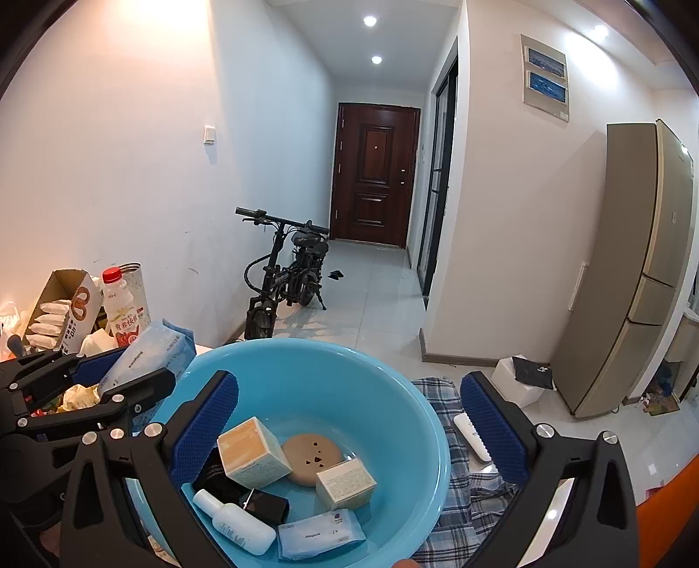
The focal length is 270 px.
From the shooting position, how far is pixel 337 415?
32.7cm

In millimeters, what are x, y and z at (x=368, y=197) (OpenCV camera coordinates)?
(271, -1420, 3758)

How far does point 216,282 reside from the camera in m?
1.394

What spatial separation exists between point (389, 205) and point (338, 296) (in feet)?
6.551

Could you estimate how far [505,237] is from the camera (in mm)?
1238

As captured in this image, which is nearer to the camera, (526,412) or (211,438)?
(211,438)

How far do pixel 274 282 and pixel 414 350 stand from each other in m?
1.030

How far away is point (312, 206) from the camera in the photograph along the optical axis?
302.0cm

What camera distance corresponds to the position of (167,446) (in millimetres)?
60

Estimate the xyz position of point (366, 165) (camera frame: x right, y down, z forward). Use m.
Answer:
(0.242, -1.862, 3.568)

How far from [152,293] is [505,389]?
6.075 feet

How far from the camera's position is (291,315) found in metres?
2.038

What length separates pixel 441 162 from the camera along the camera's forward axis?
2127 mm

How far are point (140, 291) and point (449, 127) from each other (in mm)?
2409

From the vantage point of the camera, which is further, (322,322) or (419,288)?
(419,288)

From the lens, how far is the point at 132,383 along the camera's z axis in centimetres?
10.4

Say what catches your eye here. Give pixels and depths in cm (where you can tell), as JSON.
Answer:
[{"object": "round tan disc", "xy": [313, 457], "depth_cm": 28.4}, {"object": "black box", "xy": [267, 507], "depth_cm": 20.2}, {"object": "white remote control", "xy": [472, 437]}, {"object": "small white bottle", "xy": [234, 522]}, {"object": "checked cloth", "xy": [449, 504], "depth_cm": 22.7}]

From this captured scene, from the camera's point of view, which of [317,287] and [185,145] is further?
[317,287]
